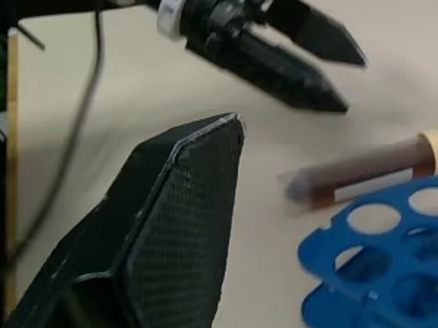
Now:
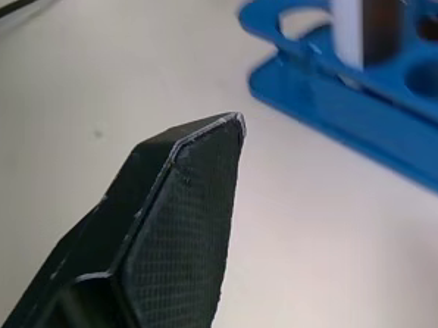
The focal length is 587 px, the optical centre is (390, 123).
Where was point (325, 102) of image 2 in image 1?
out of view
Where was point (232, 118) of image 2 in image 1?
on the gripper
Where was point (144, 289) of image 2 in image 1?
on the gripper
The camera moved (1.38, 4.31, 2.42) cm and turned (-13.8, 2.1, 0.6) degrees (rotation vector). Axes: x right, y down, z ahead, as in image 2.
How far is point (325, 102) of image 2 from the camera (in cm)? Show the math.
Same point in image 1: out of view, so can't triangulate
Depth by eye ≈ 25.3 cm
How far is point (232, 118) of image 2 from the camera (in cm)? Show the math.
Same point in image 1: it moves with the camera, so can't triangulate
Depth by eye ≈ 9.7 cm
